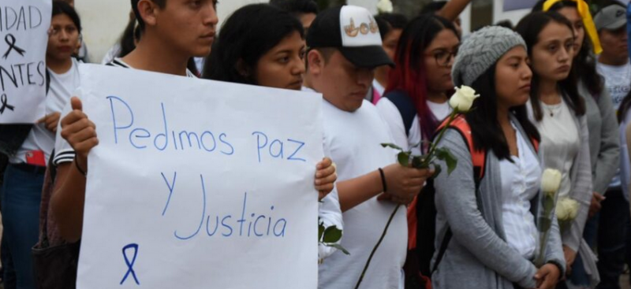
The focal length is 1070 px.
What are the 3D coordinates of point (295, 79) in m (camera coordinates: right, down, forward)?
(-0.07, -0.22, 3.56)

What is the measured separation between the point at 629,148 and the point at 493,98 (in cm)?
65

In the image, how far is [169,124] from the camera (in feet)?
8.93

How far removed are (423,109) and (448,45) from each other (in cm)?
41

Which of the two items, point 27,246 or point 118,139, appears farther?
point 27,246

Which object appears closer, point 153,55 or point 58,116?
point 153,55

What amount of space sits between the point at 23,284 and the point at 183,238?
269 cm

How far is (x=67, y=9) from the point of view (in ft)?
18.0

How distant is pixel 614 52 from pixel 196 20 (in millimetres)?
4834

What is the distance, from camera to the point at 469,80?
4746mm

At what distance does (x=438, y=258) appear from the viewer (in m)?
4.68

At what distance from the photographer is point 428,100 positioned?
17.8ft

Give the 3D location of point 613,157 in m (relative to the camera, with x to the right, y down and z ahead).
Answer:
(1.68, 0.08, 6.03)

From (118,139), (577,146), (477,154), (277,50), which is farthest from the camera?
(577,146)

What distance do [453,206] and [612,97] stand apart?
3009mm

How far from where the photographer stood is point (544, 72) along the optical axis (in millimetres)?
5305

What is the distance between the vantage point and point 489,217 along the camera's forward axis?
4.50 meters

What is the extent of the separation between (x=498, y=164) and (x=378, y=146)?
682 millimetres

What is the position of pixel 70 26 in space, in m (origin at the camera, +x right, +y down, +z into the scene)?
(-1.25, -0.60, 5.45)

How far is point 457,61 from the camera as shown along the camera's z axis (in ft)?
15.8

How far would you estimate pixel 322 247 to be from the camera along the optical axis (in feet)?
10.8

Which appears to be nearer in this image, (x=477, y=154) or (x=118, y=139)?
(x=118, y=139)

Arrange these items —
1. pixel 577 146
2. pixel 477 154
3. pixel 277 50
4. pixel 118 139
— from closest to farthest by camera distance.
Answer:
pixel 118 139 < pixel 277 50 < pixel 477 154 < pixel 577 146
